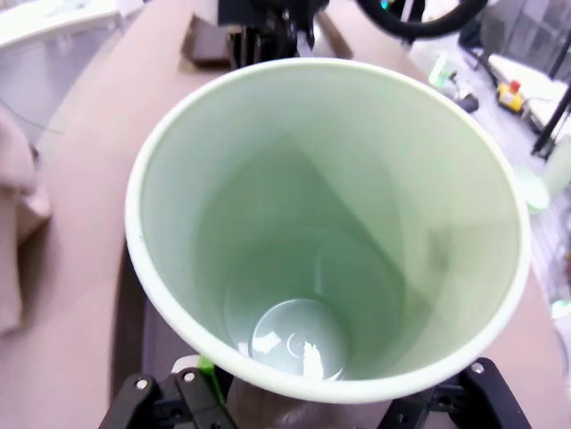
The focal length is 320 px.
Distance from camera: which is greater, the spot at pixel <504, 150> or the spot at pixel <122, 163>?
spot at pixel <504, 150>
Please give distance of the spot at pixel <374, 29> from the spot at pixel <141, 359>. In inches, please. No need to be exact. Digits only.
32
How much farther from the viewer is the spot at pixel <374, 29> than the spot at pixel <112, 374>, in inches? No need to be exact. Digits only.
19
How far are the spot at pixel <504, 150> and the spot at pixel <149, 42> from each other, in inches? No need to be exact. Digits only.
34
Which one is closer to the lens, the spot at pixel <141, 359> or the spot at pixel <149, 42>, in this image?
spot at pixel <141, 359>
I'd like to know the distance between the spot at pixel <112, 374> and the spot at pixel <345, 359>. In inches, please. No need to be exact. Digits only.
7
depth of the spot at pixel <345, 359>
In inches, please. No need to be exact. Digits only.
7
